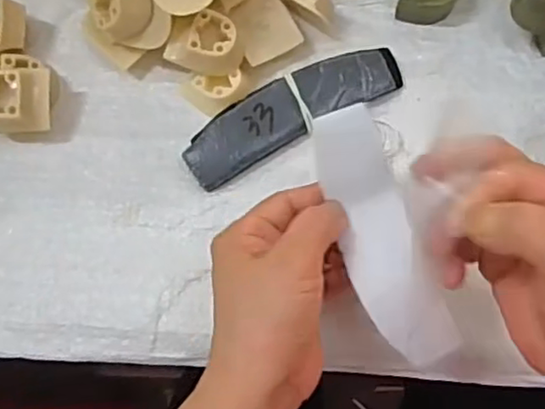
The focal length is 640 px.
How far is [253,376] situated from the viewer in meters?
0.293

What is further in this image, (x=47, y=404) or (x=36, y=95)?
(x=47, y=404)

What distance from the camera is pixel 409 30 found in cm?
45.4

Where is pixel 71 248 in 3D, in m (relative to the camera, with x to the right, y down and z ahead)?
(-0.131, 0.028, 0.423)

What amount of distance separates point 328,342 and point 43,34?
0.305 meters

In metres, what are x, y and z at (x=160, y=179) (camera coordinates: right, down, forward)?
(-0.075, -0.017, 0.433)

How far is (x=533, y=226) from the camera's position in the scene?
0.261m

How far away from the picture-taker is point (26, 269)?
0.421m

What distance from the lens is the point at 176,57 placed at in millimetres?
424

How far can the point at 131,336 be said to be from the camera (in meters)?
0.402

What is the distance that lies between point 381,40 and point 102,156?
21.1 cm

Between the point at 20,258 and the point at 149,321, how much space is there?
3.80 inches

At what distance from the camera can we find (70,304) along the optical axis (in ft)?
1.356

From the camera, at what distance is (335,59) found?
43.6 centimetres

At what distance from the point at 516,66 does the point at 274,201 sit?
21.3 cm

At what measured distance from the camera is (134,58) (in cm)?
45.6

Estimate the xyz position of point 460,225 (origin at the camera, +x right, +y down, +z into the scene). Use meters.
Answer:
(0.084, 0.009, 0.280)

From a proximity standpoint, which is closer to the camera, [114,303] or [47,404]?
[114,303]

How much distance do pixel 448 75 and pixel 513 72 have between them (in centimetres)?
4.5

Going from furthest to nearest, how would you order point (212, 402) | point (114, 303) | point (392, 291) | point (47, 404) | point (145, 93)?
point (47, 404)
point (145, 93)
point (114, 303)
point (392, 291)
point (212, 402)

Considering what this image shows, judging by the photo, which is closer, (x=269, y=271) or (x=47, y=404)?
(x=269, y=271)

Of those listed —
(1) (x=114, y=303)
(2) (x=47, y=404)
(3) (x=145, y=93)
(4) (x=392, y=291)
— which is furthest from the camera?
(2) (x=47, y=404)

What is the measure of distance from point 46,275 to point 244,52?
0.197 meters
